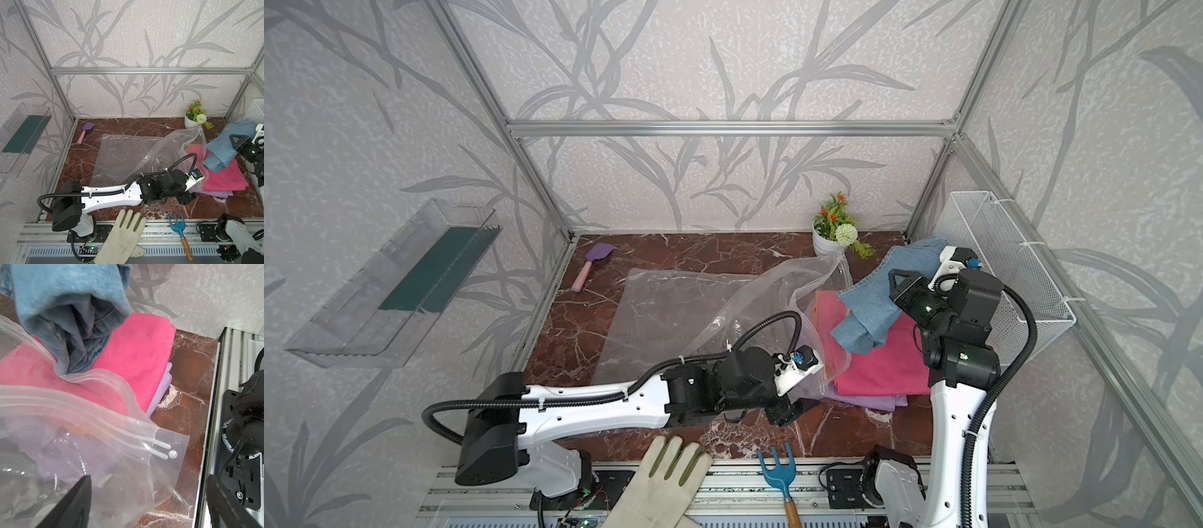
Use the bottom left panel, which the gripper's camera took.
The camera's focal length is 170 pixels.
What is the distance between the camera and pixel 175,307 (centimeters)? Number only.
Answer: 48.1
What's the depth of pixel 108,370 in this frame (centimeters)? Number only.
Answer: 28.7
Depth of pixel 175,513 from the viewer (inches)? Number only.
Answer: 10.1
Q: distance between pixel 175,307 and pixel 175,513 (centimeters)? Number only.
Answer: 47.8
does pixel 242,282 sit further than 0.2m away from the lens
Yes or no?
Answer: Yes
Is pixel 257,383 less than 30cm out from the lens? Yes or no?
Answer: Yes
